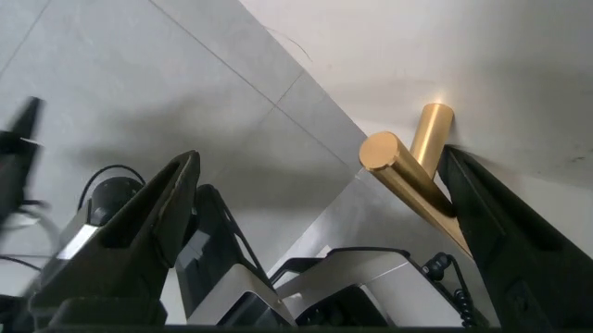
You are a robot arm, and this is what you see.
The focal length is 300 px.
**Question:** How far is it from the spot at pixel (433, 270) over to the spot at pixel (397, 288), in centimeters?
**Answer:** Roughly 12.0 cm

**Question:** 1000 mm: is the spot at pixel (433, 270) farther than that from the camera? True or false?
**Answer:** False

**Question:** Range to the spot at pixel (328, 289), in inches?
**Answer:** Roughly 27.7 in

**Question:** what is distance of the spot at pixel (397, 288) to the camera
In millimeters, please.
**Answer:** Roughly 611 mm

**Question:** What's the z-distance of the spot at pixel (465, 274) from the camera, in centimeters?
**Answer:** Roughly 65.1 cm

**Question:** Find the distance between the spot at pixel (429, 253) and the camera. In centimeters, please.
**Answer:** Roughly 71.6 cm

